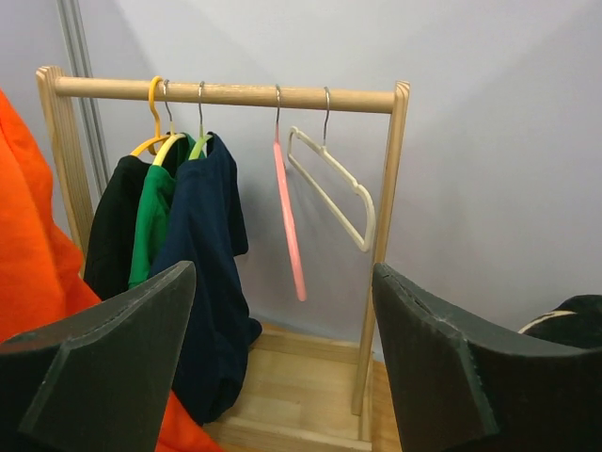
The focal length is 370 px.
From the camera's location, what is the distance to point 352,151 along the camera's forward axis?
0.696 meters

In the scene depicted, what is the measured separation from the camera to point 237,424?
0.613 m

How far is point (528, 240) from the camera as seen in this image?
624mm

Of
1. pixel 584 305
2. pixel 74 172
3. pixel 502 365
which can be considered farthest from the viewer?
pixel 74 172

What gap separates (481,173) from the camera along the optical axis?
61.8 centimetres

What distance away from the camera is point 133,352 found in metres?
0.093

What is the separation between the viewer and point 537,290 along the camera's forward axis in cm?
64.7

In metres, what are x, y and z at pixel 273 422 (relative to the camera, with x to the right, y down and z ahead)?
(-0.046, 0.362, 0.663)

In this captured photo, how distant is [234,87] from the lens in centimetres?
50.0

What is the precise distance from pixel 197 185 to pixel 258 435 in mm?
435

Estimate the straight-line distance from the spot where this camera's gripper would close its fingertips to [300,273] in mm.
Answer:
256

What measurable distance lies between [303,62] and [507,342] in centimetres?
68.4

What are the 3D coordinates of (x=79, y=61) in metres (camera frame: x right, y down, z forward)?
(-0.523, -0.387, 0.865)

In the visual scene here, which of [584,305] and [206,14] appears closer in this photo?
[584,305]

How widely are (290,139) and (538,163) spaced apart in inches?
16.31

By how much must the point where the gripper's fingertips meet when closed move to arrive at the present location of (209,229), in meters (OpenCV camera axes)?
(-0.102, -0.013, 0.298)

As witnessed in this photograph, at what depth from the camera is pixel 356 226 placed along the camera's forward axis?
75.1cm

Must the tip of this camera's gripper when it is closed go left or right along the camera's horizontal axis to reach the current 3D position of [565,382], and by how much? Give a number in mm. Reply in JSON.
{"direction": "right", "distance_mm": 41}

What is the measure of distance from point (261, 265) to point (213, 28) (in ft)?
1.717

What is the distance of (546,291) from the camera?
0.642 meters

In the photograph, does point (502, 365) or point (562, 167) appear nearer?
point (502, 365)

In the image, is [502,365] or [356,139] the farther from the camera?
[356,139]

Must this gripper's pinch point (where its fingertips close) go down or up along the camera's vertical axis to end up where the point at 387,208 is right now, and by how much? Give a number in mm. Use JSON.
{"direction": "up", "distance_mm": 41}

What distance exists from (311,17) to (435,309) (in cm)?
66.7

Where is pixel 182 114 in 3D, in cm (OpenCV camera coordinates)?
(-26.2, -24.7, 82.6)

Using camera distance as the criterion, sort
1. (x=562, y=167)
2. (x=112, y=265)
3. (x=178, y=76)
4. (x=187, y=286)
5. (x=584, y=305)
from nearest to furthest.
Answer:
1. (x=187, y=286)
2. (x=112, y=265)
3. (x=584, y=305)
4. (x=562, y=167)
5. (x=178, y=76)

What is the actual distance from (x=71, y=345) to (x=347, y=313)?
80.7cm
